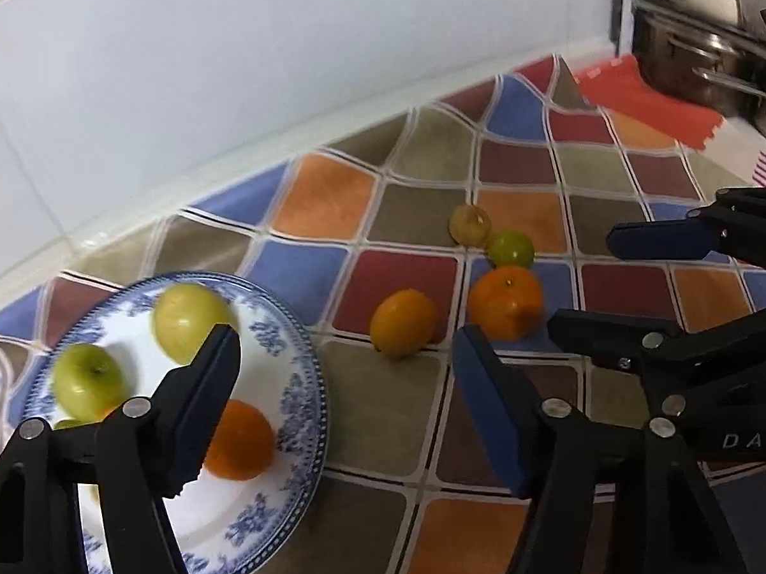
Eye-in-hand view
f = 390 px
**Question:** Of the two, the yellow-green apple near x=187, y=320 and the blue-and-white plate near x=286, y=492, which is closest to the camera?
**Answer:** The blue-and-white plate.

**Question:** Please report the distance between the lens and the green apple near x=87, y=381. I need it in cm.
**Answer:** About 17.3 cm.

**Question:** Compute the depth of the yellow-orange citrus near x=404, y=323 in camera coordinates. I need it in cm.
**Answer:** About 19.4 cm.

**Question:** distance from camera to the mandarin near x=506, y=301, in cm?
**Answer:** About 18.4 cm.

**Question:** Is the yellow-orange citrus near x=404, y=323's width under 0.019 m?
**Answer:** No.

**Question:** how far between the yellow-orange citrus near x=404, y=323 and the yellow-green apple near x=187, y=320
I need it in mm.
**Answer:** About 115 mm.

